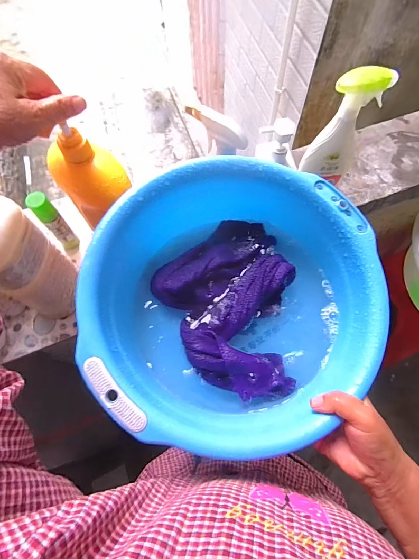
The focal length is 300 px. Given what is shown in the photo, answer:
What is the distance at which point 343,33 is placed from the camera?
1575mm

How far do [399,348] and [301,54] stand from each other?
1.68 metres

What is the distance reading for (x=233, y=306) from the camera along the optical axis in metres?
0.39

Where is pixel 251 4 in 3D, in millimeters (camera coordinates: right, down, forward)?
(283, -1728, 2064)

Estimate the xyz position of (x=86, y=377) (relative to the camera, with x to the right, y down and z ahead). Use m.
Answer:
(-0.115, 0.095, 0.283)

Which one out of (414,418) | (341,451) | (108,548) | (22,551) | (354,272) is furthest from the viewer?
(414,418)

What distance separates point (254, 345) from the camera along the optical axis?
0.41m

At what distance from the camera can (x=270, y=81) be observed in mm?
2281

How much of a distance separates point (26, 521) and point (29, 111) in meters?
0.32

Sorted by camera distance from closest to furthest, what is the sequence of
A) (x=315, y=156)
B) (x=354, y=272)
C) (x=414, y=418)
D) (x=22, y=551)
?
(x=22, y=551)
(x=354, y=272)
(x=315, y=156)
(x=414, y=418)

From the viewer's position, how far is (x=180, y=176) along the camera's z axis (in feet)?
1.20

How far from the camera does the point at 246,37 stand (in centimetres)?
229.0

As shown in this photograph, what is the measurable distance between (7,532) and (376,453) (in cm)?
28.4

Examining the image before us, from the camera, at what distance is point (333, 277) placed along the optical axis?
38.9cm

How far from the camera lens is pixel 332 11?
1.48 m

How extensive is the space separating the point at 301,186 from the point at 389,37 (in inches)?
74.88

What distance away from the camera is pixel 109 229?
1.091 ft

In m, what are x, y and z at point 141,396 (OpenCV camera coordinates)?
(-0.065, 0.118, 0.290)

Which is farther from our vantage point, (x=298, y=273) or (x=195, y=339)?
(x=298, y=273)

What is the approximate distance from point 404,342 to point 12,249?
143.4cm

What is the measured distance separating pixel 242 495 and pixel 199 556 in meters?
0.06

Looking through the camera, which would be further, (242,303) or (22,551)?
(242,303)

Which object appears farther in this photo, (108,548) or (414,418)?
(414,418)
